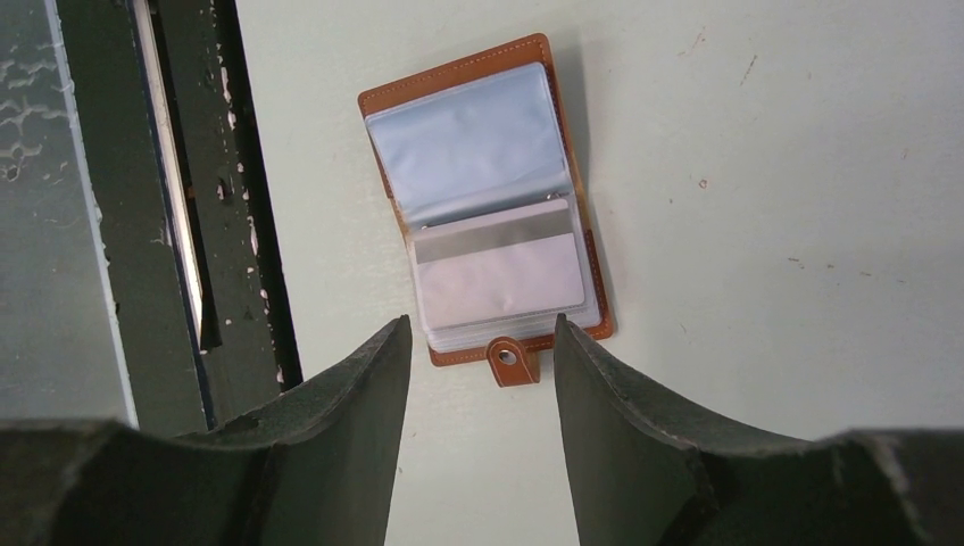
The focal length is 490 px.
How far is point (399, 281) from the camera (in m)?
0.288
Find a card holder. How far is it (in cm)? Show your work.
Pixel: (466, 120)
Edge pixels: (450, 63), (531, 351)
Apparent size = sqrt((531 - 450)**2 + (351 - 63)**2) = 299 px
Physical size ~ 15.3 cm
Distance from the camera = focal length * physical size / apparent size = 490 * 15.3 / 299 = 25.1 cm
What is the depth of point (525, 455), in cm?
27.7
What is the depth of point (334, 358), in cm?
30.3
